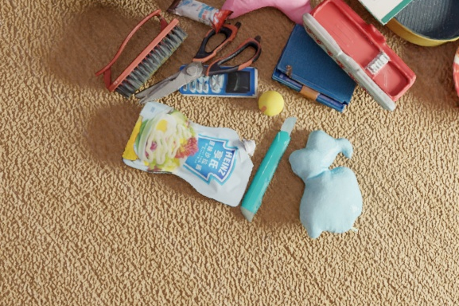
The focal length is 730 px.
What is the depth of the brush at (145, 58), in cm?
112.0
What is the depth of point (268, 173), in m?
1.135
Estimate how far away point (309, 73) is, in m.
1.167
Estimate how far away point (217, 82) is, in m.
1.141
